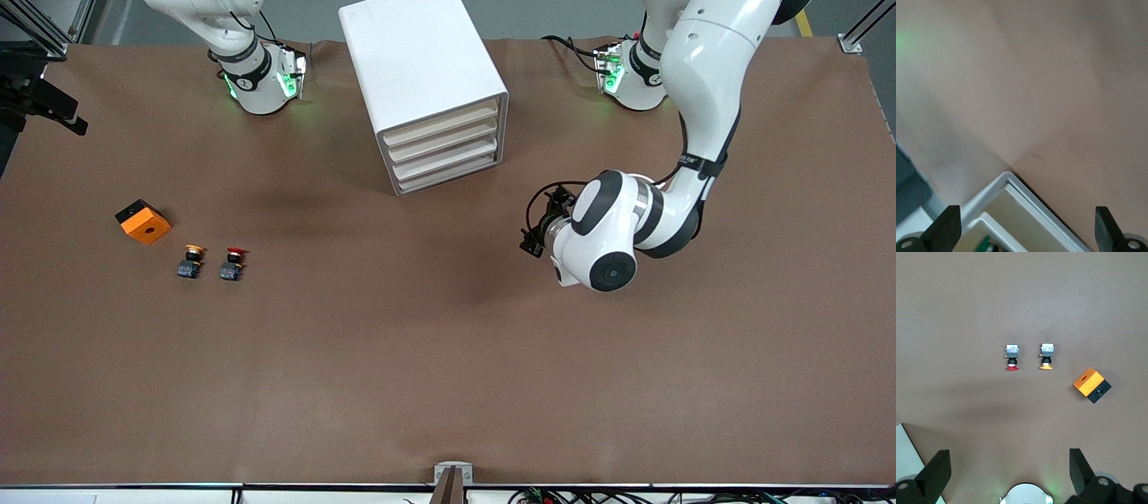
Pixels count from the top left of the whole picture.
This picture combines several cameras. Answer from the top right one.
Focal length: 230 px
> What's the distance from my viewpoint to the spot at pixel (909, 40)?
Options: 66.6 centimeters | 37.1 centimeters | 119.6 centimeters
37.1 centimeters
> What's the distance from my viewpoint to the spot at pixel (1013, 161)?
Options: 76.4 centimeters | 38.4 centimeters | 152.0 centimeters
38.4 centimeters
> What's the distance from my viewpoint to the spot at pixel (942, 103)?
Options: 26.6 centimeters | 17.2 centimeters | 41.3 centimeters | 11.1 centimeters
41.3 centimeters
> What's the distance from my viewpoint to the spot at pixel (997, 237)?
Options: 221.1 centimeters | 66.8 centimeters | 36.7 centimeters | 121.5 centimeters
36.7 centimeters
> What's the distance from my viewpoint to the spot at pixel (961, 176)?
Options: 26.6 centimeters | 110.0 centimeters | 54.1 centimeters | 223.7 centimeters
54.1 centimeters
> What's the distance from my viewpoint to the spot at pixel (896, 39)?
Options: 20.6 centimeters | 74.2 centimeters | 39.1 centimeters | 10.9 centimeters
39.1 centimeters
